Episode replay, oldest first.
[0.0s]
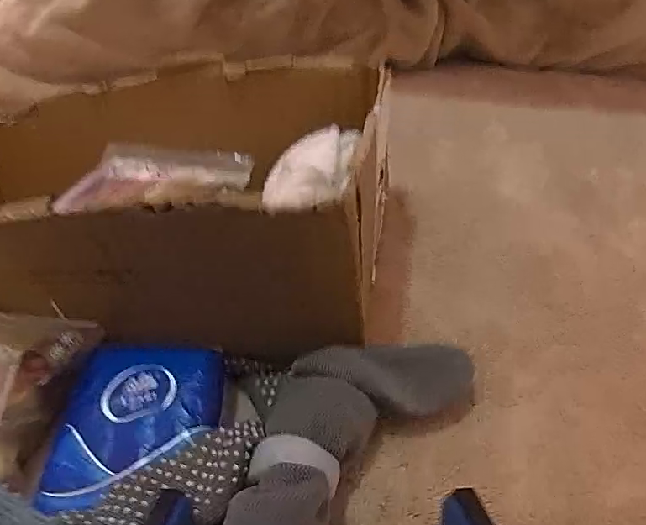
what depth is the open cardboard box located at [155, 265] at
about 14.8 cm

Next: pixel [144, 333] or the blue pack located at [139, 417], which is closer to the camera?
the blue pack located at [139, 417]

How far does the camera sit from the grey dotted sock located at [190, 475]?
about 12.2 cm

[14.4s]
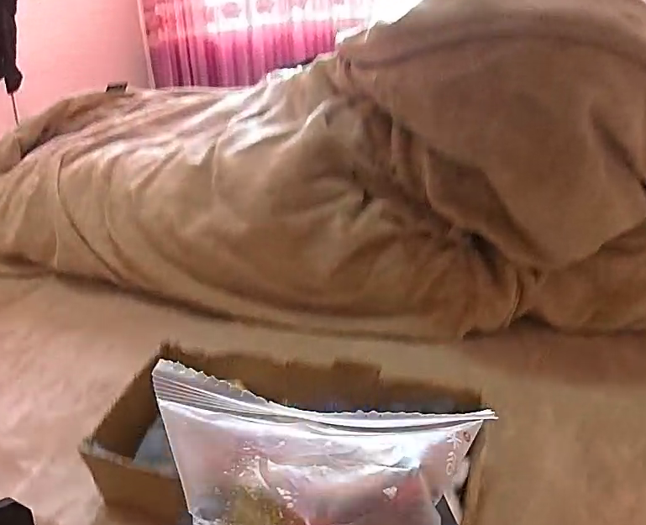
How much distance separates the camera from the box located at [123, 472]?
about 29.1 cm

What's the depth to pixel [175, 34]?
about 282.9 cm

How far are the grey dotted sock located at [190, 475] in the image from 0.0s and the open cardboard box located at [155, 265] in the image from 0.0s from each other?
about 6.2 cm

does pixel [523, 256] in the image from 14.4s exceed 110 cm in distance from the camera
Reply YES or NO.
NO

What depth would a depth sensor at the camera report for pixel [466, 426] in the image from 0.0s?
about 15.0 cm

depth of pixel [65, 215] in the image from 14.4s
about 66.6 cm

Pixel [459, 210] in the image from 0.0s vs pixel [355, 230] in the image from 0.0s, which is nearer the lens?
pixel [355, 230] in the image from 0.0s

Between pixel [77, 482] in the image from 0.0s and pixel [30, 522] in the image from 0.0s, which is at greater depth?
pixel [77, 482] in the image from 0.0s

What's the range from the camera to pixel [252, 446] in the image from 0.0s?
about 13.0 cm

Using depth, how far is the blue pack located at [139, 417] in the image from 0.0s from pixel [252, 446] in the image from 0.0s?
about 4.2 cm

